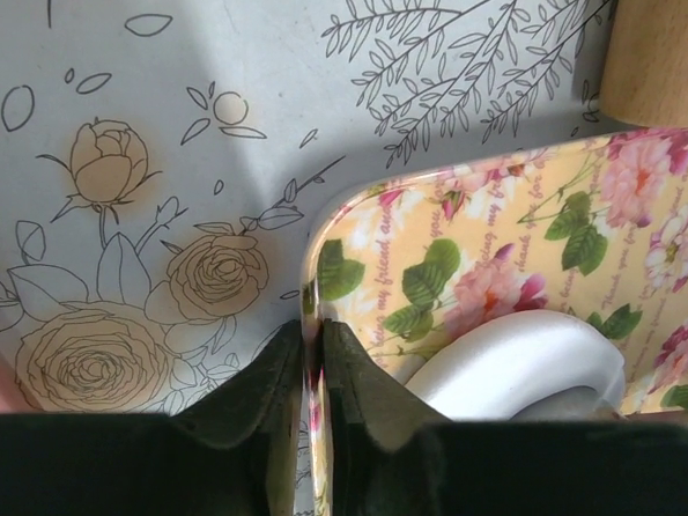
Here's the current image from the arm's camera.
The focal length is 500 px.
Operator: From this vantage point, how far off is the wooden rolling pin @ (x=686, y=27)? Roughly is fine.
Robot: 12 centimetres.
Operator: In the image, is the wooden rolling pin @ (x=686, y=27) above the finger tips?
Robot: Yes.
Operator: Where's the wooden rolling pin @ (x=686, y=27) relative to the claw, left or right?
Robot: Right.
